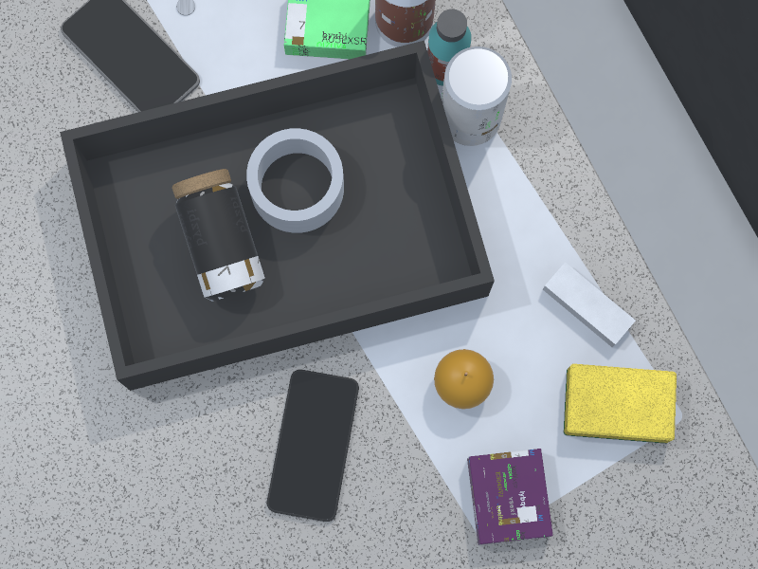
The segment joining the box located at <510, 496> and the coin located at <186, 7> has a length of 63 cm.
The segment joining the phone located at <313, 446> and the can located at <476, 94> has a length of 39 cm.
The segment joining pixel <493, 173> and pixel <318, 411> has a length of 31 cm.
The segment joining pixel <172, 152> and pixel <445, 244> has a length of 30 cm.
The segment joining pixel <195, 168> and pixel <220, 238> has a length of 13 cm.
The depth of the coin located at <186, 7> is 151 cm.
